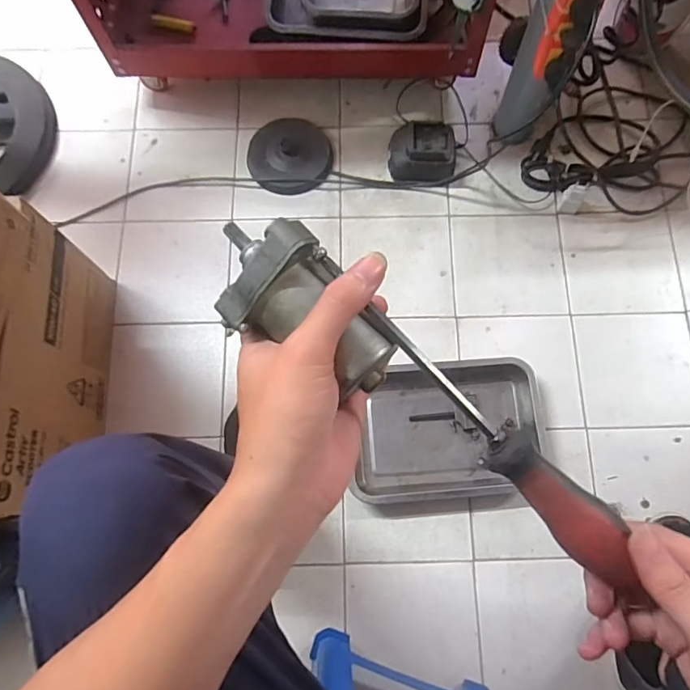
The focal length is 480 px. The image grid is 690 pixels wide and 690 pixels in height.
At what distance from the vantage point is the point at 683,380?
0.78 meters

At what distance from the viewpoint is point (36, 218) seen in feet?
2.21

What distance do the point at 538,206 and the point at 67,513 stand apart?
0.86 metres

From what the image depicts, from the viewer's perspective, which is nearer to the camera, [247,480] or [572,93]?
[247,480]

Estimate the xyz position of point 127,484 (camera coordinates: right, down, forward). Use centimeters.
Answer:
(-13.4, 8.7, 29.9)

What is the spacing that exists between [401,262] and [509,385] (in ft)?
0.93

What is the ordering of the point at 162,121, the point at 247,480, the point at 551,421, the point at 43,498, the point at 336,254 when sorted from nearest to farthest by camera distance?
the point at 247,480 → the point at 43,498 → the point at 551,421 → the point at 336,254 → the point at 162,121

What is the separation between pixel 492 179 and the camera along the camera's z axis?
905 millimetres

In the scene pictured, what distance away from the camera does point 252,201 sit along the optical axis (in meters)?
0.92

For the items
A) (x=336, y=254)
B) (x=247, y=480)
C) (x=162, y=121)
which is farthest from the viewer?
(x=162, y=121)

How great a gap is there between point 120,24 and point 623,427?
1.10m

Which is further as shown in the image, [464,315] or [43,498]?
[464,315]

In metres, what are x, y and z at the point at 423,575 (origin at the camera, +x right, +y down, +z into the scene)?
(0.121, 0.353, 0.710)

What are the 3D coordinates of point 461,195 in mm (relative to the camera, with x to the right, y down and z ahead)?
(214, -269, 896)

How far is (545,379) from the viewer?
79.2 centimetres

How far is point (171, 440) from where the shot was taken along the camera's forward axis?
15.17 inches

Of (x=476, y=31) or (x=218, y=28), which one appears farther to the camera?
(x=218, y=28)

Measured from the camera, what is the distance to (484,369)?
2.570 ft

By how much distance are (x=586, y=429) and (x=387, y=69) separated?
725 mm

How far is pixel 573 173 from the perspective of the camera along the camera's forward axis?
87.4 centimetres

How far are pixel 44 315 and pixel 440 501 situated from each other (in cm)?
63.0

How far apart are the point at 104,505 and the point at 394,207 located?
0.73 metres

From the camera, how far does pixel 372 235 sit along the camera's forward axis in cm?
87.7
